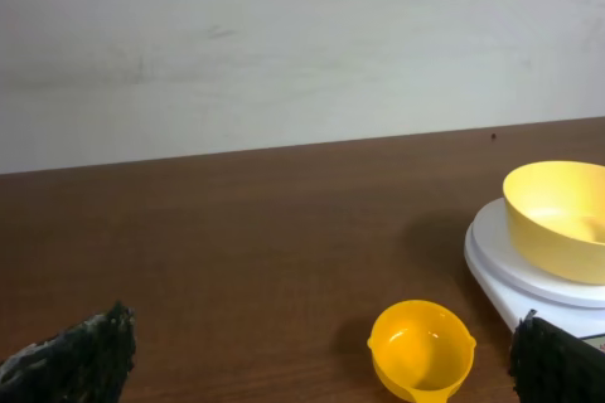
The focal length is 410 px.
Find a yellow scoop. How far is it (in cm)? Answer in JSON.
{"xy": [420, 341], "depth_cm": 28.0}
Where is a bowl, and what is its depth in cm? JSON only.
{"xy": [596, 221], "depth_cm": 34.9}
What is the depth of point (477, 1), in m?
0.57
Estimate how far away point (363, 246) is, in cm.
40.6
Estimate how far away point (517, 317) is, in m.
0.29
